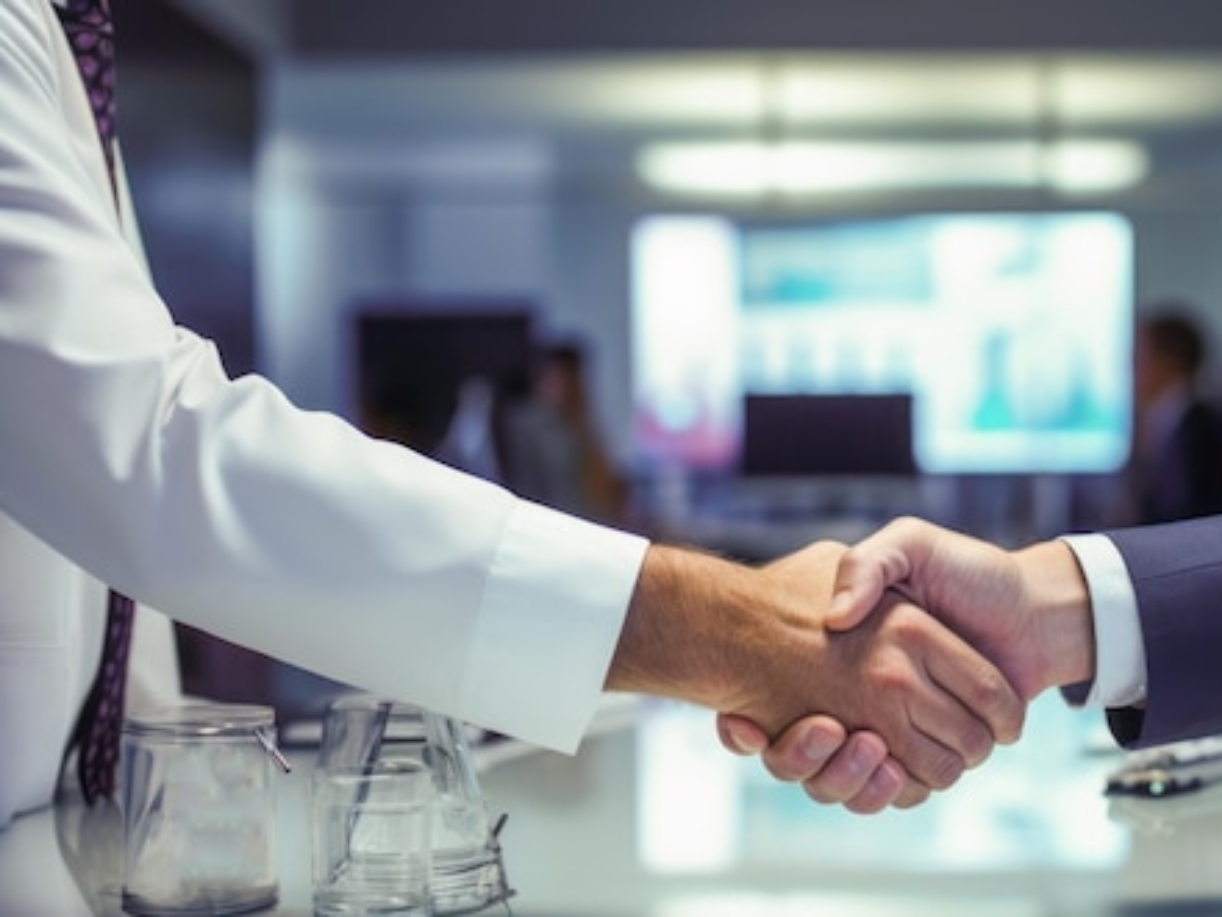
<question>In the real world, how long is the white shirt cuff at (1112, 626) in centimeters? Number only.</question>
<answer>9</answer>
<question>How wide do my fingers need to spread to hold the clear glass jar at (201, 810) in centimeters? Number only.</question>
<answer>7</answer>
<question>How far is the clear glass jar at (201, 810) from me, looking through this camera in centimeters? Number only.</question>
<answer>126</answer>
